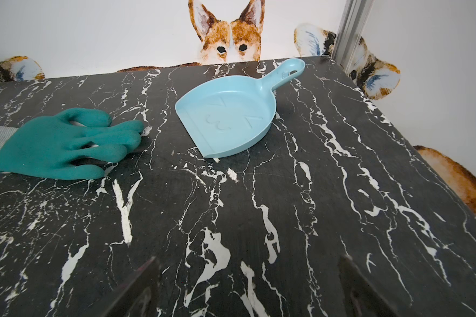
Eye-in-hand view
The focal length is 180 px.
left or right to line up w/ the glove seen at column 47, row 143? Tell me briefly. For the glove seen at column 47, row 143, it's left.
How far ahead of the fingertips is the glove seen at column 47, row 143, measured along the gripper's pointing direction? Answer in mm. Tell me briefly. Roughly 139mm.
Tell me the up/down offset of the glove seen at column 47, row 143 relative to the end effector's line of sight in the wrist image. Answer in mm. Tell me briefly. About 11mm up.
